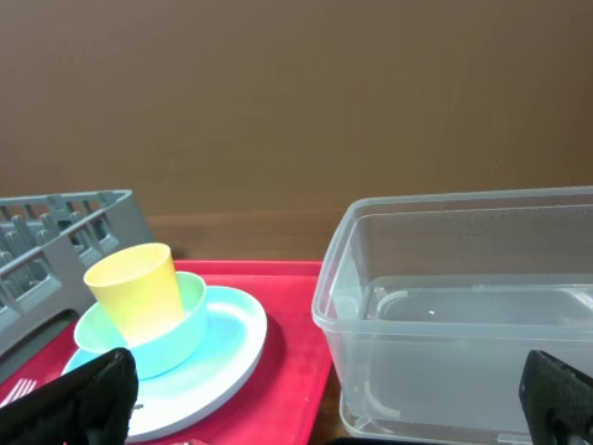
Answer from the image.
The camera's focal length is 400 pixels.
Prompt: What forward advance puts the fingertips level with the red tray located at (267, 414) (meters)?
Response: 0.141 meters

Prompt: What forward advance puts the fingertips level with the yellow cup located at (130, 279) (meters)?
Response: 0.209 meters

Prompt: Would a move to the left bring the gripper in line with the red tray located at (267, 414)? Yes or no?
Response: Yes

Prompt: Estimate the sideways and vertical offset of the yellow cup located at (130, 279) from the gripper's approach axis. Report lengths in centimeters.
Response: 16.7 centimeters to the left, then 11.1 centimeters down

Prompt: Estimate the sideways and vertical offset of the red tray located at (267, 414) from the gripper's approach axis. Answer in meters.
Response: 0.047 meters to the left, then 0.187 meters down

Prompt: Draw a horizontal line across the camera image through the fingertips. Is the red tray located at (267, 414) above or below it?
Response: Below

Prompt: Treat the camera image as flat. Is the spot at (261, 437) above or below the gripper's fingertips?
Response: Below

